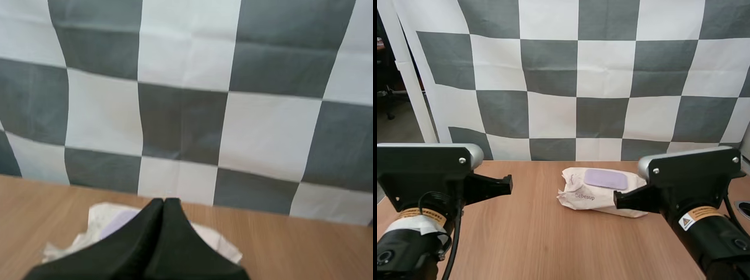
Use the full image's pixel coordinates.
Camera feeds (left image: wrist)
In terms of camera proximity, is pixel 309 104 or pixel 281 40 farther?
pixel 309 104

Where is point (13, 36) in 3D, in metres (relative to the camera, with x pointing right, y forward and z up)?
(-0.314, 0.443, 0.189)

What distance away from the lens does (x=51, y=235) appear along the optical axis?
37.6 cm

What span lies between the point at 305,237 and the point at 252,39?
353 millimetres

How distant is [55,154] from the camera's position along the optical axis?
0.498m

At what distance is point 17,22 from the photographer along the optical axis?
433 millimetres

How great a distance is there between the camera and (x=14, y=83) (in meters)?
0.469

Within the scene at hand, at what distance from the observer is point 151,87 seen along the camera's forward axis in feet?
1.372

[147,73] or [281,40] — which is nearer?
[281,40]

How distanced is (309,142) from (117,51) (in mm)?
365

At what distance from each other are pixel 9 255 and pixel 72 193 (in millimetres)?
153

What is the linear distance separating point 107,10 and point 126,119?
18.5 cm

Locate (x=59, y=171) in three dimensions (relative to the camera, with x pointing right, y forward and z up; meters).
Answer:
(-0.266, 0.506, -0.066)

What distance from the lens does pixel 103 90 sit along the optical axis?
44.5 cm

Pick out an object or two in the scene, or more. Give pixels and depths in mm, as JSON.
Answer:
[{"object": "pack", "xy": [101, 230], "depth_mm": 303}]

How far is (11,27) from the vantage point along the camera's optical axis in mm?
439

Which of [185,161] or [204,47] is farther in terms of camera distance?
[185,161]

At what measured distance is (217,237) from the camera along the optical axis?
32.0 cm
